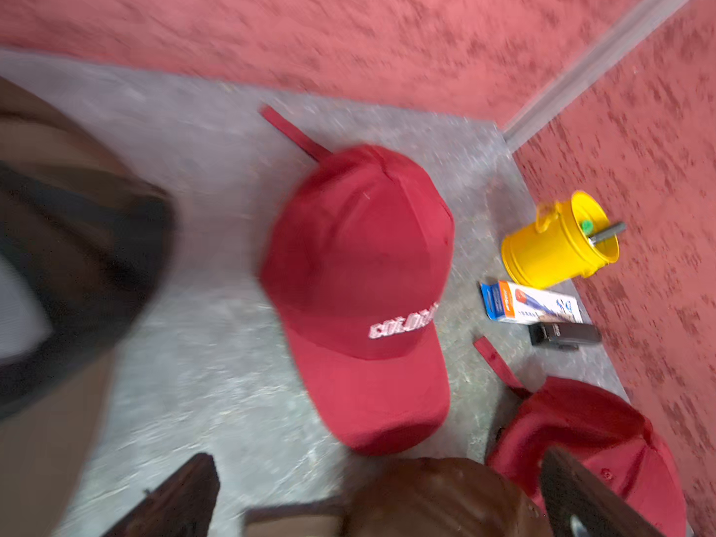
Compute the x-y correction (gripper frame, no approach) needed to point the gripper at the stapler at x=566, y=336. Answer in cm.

right 25 cm, down 18 cm

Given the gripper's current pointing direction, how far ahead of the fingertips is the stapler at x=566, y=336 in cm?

31 cm

